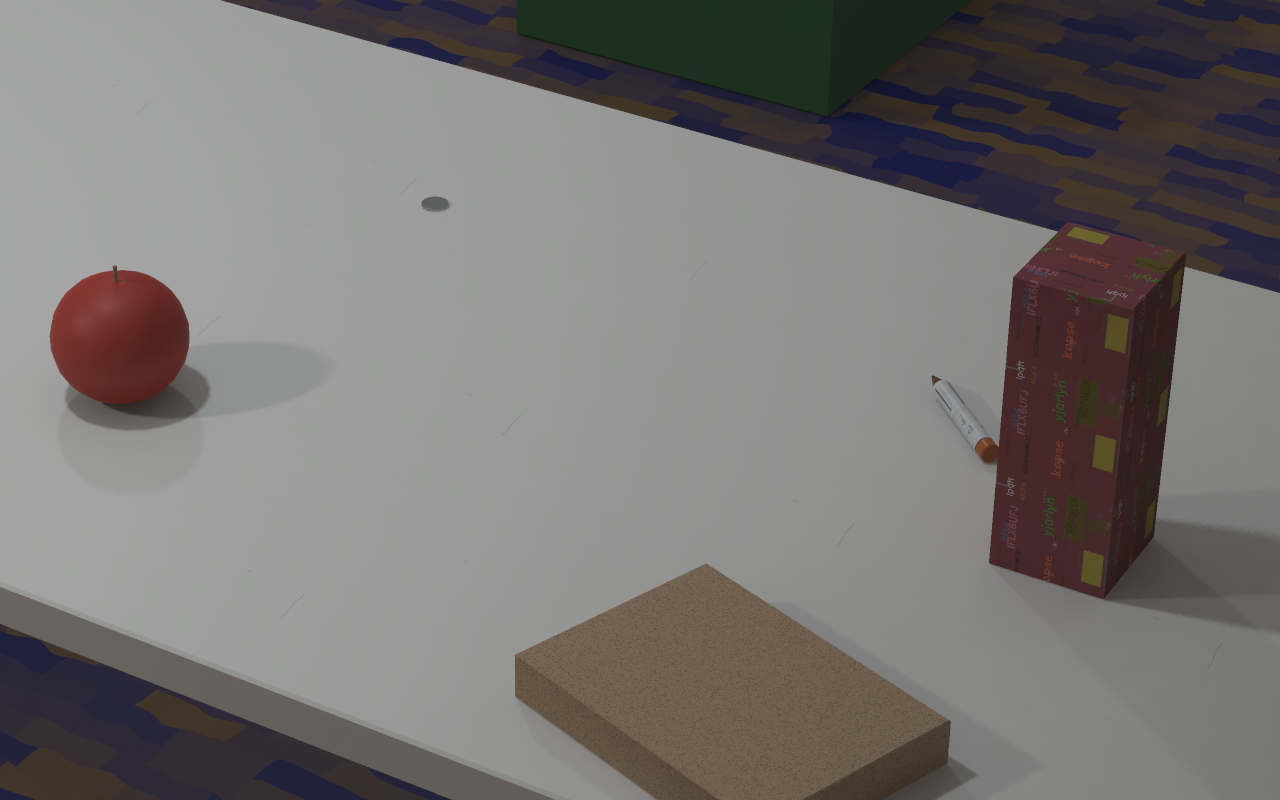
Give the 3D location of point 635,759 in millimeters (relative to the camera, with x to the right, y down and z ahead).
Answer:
(-2, 183, 1696)

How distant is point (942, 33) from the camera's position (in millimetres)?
4065

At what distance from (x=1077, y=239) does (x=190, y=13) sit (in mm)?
914

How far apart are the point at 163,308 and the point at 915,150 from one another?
191.7 cm

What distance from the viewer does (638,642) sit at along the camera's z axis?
176.2 cm

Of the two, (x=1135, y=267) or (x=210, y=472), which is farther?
(x=210, y=472)

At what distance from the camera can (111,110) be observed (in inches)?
92.85

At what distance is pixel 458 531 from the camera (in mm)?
1902

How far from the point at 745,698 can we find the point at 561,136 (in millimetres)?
710

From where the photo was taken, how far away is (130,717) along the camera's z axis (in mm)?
2848

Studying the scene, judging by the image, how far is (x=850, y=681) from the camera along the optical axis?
173.5 cm

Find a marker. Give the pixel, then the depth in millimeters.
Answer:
(965,419), 1995 millimeters

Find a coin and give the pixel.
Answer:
(434, 204)

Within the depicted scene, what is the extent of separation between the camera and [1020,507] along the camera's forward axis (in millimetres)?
1853

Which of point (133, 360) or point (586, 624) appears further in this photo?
point (133, 360)

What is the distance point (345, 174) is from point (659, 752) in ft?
2.35

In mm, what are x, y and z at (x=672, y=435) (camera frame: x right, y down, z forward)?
(19, 21, 1995)

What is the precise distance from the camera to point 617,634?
5.801 ft

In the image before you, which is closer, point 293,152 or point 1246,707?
point 1246,707
